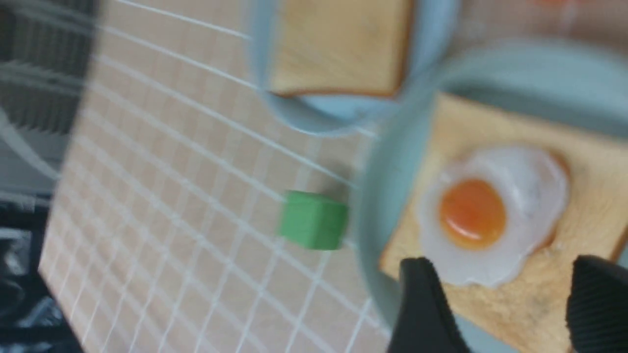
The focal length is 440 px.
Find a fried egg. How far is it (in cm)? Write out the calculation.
Pixel: (493, 201)
Endpoints: (445, 167), (533, 250)
Size in the image = sqrt((533 - 445)^2 + (250 - 167)^2) = 121 px
Actual size ≈ 6.4 cm
Depth = focal length * actual size / size in the image = 440 * 6.4 / 121 = 23.3 cm
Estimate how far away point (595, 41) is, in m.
0.227
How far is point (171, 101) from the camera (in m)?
0.482
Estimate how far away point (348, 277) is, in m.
0.324
